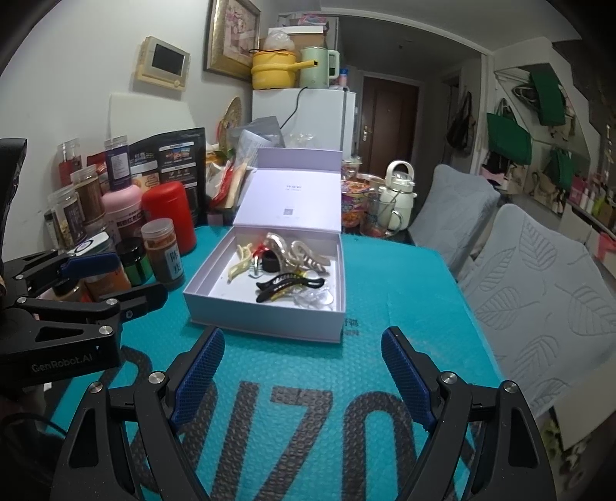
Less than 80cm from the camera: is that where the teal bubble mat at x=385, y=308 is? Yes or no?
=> yes
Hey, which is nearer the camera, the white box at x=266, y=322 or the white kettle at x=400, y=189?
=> the white box
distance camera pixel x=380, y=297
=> 39.0cm
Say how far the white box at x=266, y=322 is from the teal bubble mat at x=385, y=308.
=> 19.5cm
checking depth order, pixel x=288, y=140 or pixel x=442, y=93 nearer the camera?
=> pixel x=288, y=140
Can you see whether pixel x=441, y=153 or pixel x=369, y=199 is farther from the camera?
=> pixel x=441, y=153
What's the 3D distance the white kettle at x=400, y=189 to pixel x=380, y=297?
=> 34.0cm
